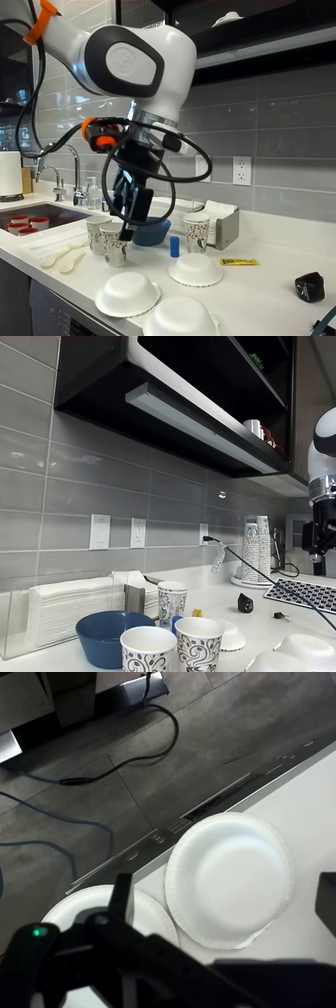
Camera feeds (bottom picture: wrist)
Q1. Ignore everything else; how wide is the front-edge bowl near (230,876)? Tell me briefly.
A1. Just about 14.7 cm.

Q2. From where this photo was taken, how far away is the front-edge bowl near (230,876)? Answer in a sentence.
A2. The camera is 34.3 cm from the front-edge bowl near (230,876).

